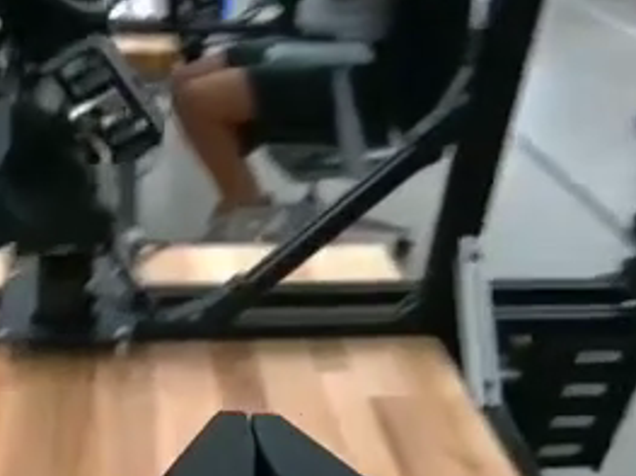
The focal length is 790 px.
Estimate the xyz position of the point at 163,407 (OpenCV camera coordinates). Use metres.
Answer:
(-0.131, 0.143, 0.644)

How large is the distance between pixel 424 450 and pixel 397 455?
24 millimetres

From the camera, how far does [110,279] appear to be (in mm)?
729

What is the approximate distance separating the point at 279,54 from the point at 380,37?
254mm

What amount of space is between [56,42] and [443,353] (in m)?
0.49

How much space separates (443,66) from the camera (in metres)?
2.02

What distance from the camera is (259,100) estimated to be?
1.97 meters

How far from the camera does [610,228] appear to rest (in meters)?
3.03

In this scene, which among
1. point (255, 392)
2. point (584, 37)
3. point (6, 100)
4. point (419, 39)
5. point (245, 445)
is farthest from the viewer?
point (584, 37)

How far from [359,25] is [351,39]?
3.7 centimetres

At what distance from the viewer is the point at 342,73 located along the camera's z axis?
2.00m

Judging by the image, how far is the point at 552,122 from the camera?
3903mm

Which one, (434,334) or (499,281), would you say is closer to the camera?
(434,334)

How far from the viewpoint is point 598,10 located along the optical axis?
570.5 cm

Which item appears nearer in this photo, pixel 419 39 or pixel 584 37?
pixel 419 39

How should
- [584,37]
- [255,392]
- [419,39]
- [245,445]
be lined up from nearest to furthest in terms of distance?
[245,445] < [255,392] < [419,39] < [584,37]

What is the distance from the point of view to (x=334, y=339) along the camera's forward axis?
76.4 centimetres

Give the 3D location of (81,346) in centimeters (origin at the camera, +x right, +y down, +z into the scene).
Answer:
(-21.7, 9.9, 69.1)

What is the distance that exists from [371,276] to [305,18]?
52.72 inches

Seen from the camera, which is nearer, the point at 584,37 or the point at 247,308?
the point at 247,308

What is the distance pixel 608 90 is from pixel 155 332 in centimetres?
412.1

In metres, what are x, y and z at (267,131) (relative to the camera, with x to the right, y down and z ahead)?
(-0.134, -0.266, 2.019)

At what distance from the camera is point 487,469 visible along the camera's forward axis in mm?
634
